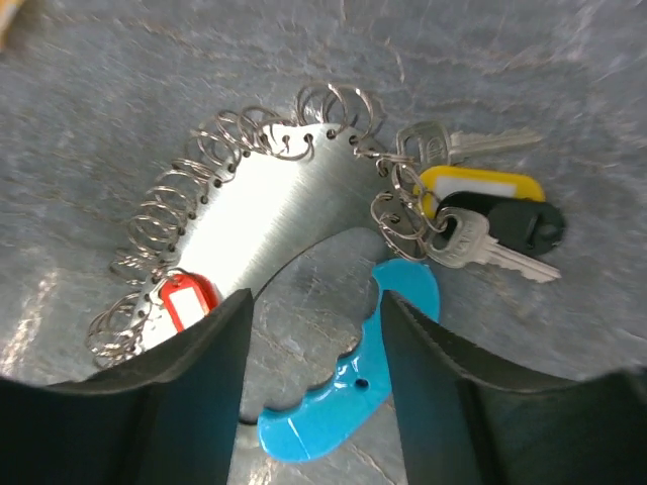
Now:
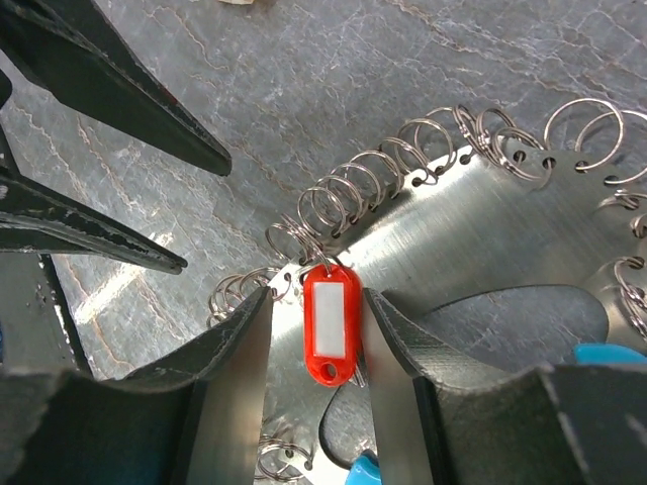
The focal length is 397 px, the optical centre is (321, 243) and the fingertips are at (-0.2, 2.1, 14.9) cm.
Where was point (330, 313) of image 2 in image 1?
[192, 315]
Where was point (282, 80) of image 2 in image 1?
[67, 122]
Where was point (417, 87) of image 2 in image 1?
[188, 99]
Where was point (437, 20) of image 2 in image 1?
[182, 34]
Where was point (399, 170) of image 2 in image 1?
[200, 177]
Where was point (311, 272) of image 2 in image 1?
[164, 287]
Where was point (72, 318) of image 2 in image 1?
out of view
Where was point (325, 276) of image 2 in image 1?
[176, 286]
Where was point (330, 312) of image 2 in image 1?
[192, 314]
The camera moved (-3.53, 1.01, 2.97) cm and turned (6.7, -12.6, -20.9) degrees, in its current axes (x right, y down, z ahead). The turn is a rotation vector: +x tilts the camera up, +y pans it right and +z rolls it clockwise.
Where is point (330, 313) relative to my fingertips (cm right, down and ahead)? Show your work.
Match in image 1: (192, 315)
Lens distortion: small
Corrected for the turn = (192, 315) rotated by (-6.7, 12.6, 20.9) degrees = (255, 324)
Disparity in x = 255 − 330 = -75 px
Pixels from centre = 255 − 321 = -66 px
Depth = (focal length × move right − pixels from centre × move ahead) / disparity = (397 × (-3.53) − (-66) × 2.97) / (-75) = (-1401.41 − (-196.02)) / (-75) = -1205.39 / (-75) = 16.1 cm
Right of the camera = (x − centre x) × depth / focal length = (330 − 321) × 16.1 / 397 = 0.4 cm
Down from the camera = (y − centre y) × depth / focal length = (313 − 243) × 16.1 / 397 = 2.8 cm
Offset = (right, down, depth) − fingertips = (0.4, 2.8, 16.1) − (-0.2, 2.1, 14.9) = (0.6, 0.7, 1.2) cm
Between the fingers? maybe
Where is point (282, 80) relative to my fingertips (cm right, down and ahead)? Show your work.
Match in image 1: (67, 122)
Lens distortion: small
Corrected for the turn = (67, 122) rotated by (-6.7, 12.6, 20.9) degrees = (224, 122)
Disparity in x = 224 − 282 = -58 px
Pixels from centre = 224 − 321 = -97 px
Depth = (focal length × move right − pixels from centre × move ahead) / disparity = (397 × (-3.53) − (-97) × 2.97) / (-58) = (-1401.41 − (-288.09)) / (-58) = -1113.32 / (-58) = 19.2 cm
Right of the camera = (x − centre x) × depth / focal length = (282 − 321) × 19.2 / 397 = -1.9 cm
Down from the camera = (y − centre y) × depth / focal length = (80 − 243) × 19.2 / 397 = -7.9 cm
Offset = (right, down, depth) − fingertips = (-1.9, -7.9, 19.2) − (-0.2, 2.1, 14.9) = (-1.7, -10.0, 4.3) cm
Between the fingers? no
